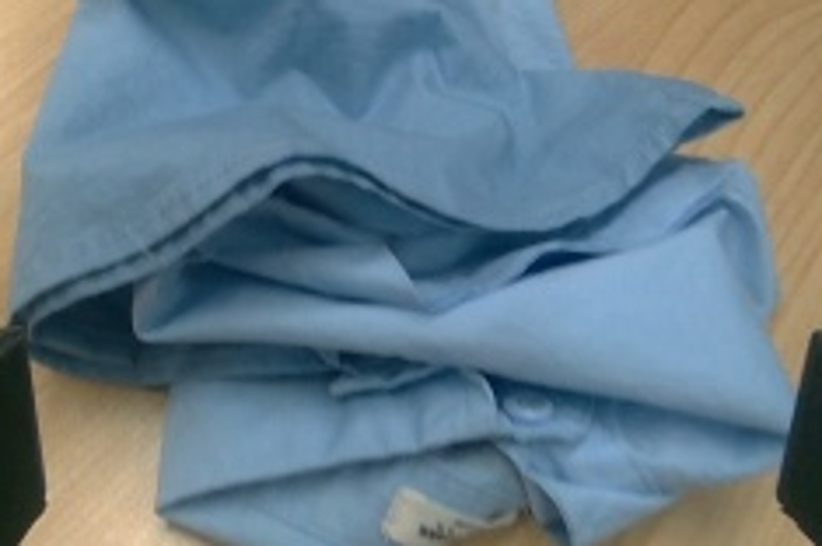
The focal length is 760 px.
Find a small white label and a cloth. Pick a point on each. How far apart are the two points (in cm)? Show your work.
Small white label: at (424, 523), depth: about 17.1 cm
Cloth: at (383, 236), depth: about 17.5 cm
Gap across the image: about 6.6 cm
Depth gap = 17.5 - 17.1 = 0.4 cm
Straight-line distance = sqrt(gap across the image^2 + depth gap^2) = sqrt(6.6^2 + 0.4^2) = 6.6 cm
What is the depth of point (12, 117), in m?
0.246
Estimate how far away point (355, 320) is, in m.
0.166
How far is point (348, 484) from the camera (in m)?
0.174
